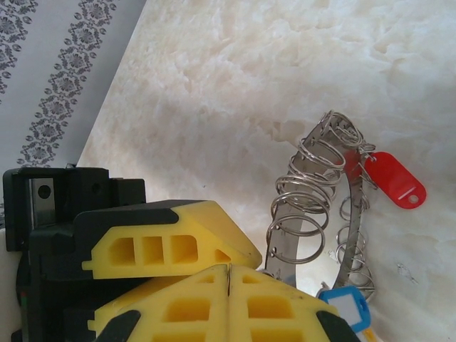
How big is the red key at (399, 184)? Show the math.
True span ≈ 4.8 cm
Opposite edges: (371, 157), (420, 205)
Span in the image = √((420 - 371)² + (205 - 157)²) = 69 px
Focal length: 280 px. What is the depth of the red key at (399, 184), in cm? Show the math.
Depth = focal length × true span / span in the image = 280 × 4.8 / 69 = 19.5 cm
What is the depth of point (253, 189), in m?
0.30
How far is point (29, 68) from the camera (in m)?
0.59
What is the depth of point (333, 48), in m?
0.28
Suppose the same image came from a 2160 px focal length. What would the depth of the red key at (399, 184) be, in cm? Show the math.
Depth = focal length × true span / span in the image = 2160 × 4.8 / 69 = 150.3 cm
